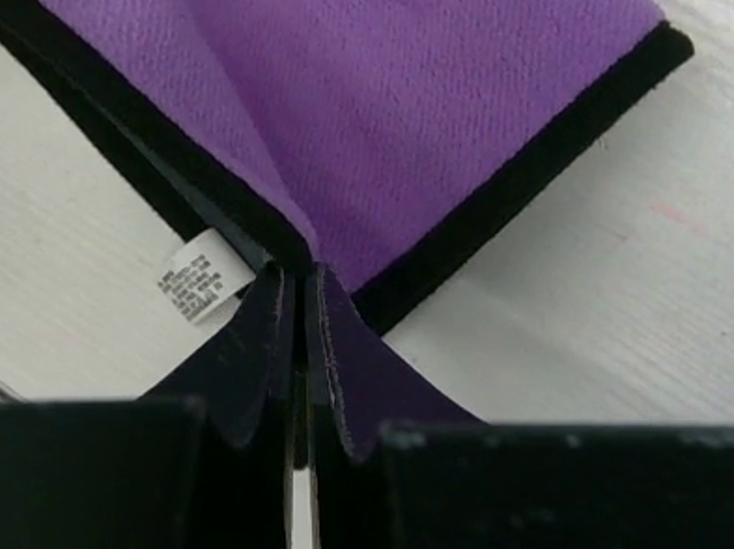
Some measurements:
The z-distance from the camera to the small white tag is 0.22m.
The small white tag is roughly 0.02m across.
